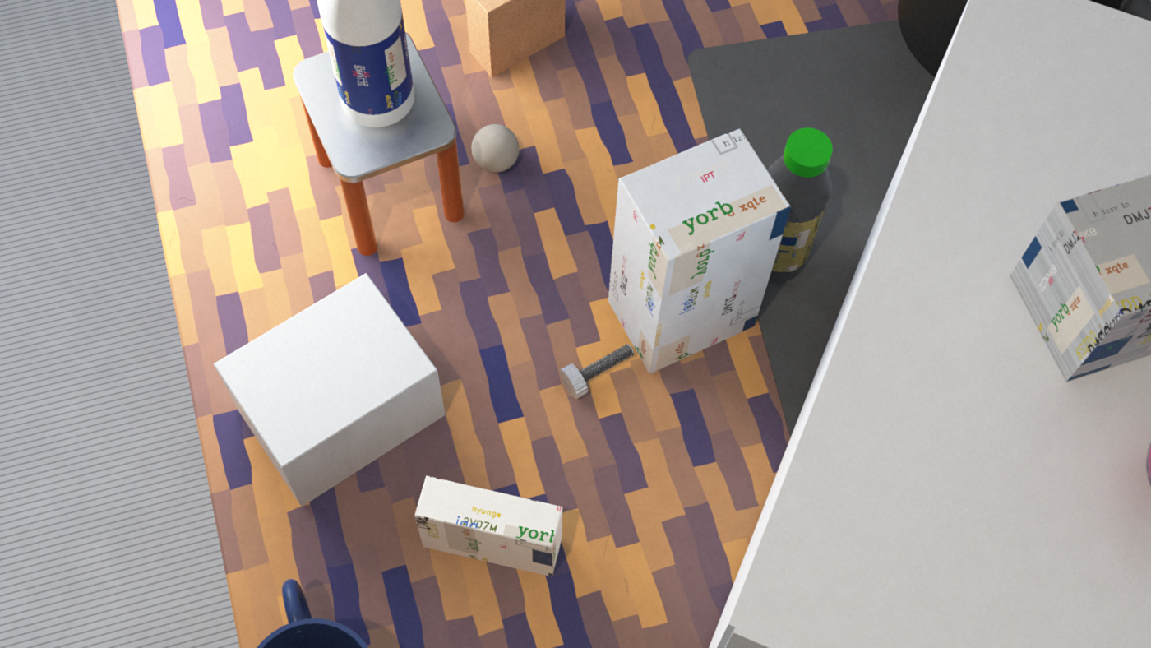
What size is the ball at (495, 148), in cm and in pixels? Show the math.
Real size ≈ 3.5 cm
Edge pixels: (478, 131), (512, 165)
Apparent size = √((512 − 478)² + (165 − 131)²) = 48 px
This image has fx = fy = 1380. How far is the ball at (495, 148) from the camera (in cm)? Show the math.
Distance from the camera = focal length × real size ÷ apparent size = 1380 × 3.5 ÷ 48 = 100.6 cm
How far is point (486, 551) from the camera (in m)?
0.905
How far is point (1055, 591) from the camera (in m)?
0.650
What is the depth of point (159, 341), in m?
1.746
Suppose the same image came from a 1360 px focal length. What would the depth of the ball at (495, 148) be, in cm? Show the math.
Distance from the camera = focal length × real size ÷ apparent size = 1360 × 3.5 ÷ 48 = 99.2 cm
